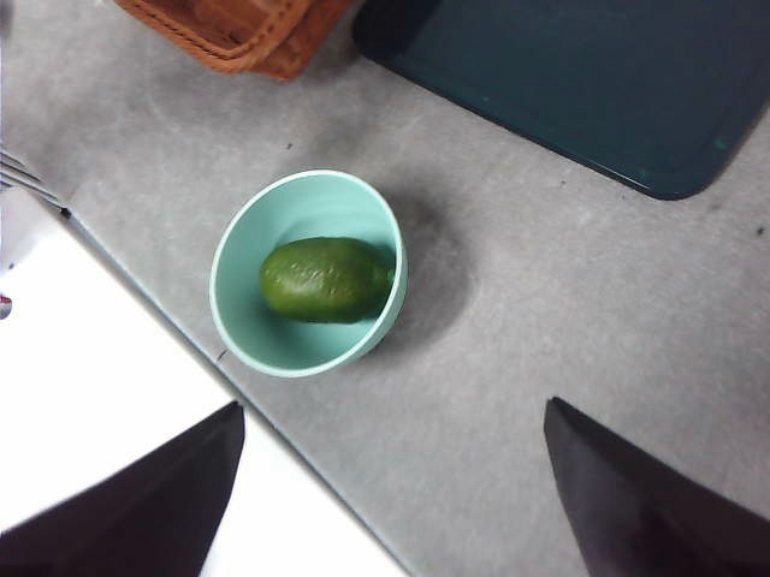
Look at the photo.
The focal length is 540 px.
Give the lateral move that would center the gripper on the dull green avocado at pixel <319, 279>. (Unit: metres)
Answer:
The off-center distance of the dull green avocado at pixel <319, 279> from the gripper centerline is 0.043 metres left.
Along the tool's pointing axis, how far past the tip is the pale teal bowl at pixel <317, 203>? (Unit: metres)
Answer:
In the gripper's forward direction, the gap from the tips to the pale teal bowl at pixel <317, 203> measures 0.233 metres.
how far is the dull green avocado at pixel <319, 279> in front of gripper along the direction its pointing
(Unit: metres)
Answer:
The approach-axis offset between the TCP and the dull green avocado at pixel <319, 279> is 0.180 metres.
